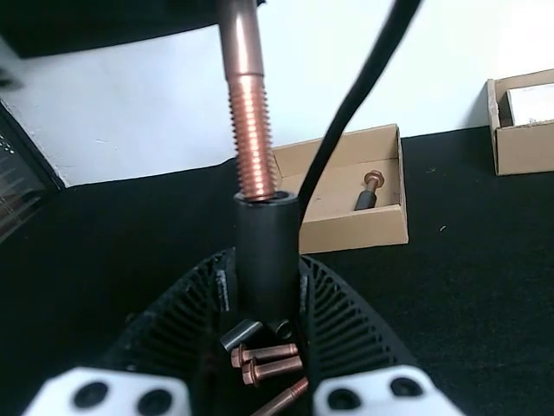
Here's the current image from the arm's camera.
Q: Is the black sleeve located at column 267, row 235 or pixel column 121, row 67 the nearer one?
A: The black sleeve located at column 267, row 235, it seems.
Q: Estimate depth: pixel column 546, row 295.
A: I'd estimate 26.2cm.
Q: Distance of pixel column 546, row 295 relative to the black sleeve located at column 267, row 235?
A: They're about 24.3cm apart.
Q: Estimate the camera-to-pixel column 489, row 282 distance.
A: The camera is 28.7cm from pixel column 489, row 282.
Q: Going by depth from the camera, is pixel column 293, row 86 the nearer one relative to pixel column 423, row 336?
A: no
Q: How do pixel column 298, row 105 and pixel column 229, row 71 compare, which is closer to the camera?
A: Pixel column 229, row 71 is nearer the lens.
